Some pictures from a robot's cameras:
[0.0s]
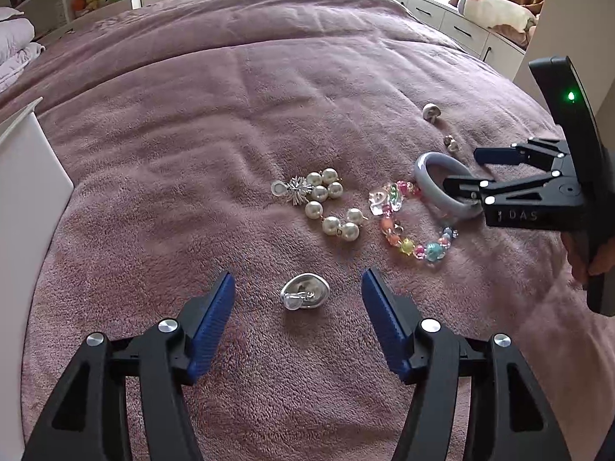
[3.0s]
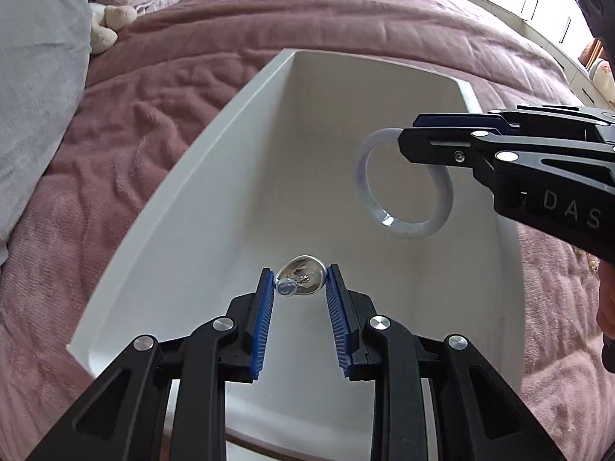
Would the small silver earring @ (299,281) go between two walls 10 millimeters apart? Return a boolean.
false

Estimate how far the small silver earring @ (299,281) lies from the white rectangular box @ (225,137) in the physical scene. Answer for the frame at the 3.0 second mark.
96 millimeters

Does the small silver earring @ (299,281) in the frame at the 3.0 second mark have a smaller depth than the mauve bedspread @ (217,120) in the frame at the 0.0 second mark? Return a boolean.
true

